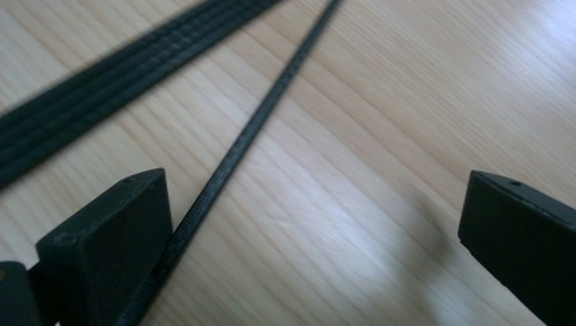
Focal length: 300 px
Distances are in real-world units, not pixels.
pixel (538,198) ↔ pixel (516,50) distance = 10.0 cm.
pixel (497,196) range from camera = 7.3 cm.
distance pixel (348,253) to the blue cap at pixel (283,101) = Not visible.
